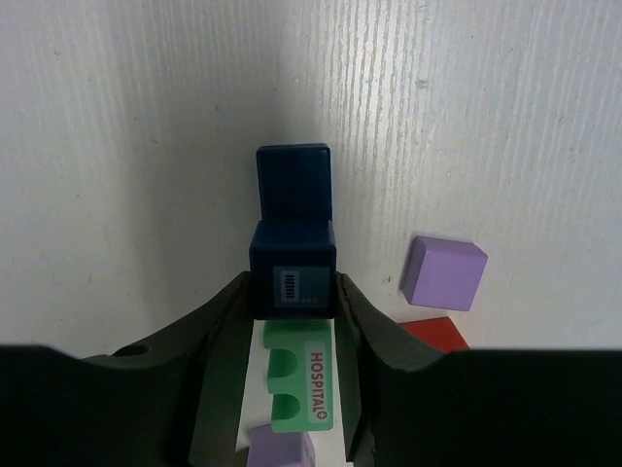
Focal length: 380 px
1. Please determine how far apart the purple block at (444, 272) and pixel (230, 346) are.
10.9cm
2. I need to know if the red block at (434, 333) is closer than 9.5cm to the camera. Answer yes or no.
no
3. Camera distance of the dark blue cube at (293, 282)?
13.2cm
